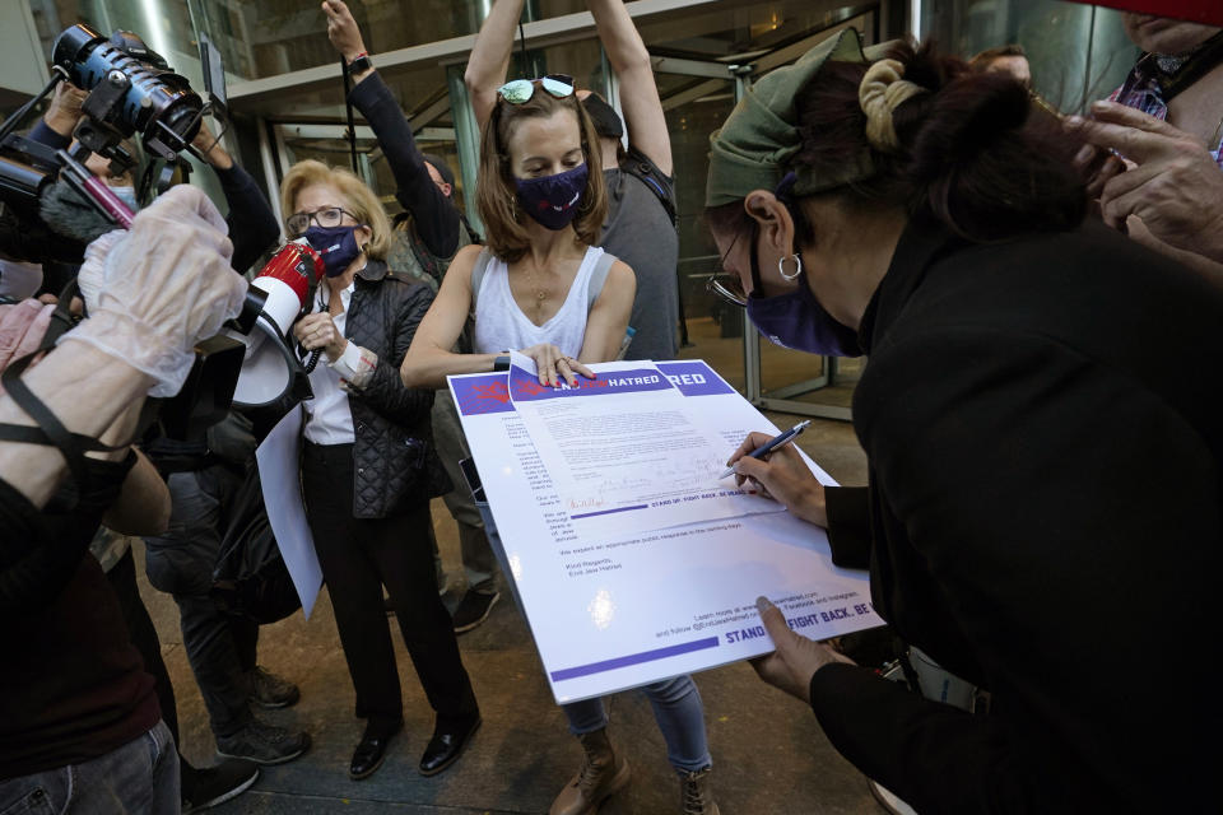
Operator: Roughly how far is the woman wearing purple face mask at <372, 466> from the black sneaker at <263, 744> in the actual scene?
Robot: Roughly 0.97 meters in a straight line.
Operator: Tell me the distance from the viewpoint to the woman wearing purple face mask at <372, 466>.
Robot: Looks like 1.86 meters.
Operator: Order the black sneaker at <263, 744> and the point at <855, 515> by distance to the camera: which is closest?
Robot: I'd say the point at <855, 515>.
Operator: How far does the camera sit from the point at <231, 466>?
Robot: I'd say 2.08 meters.
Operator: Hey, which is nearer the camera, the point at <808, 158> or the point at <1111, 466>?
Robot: It's the point at <1111, 466>.
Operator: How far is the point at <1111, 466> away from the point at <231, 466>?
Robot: I get 2.02 meters.
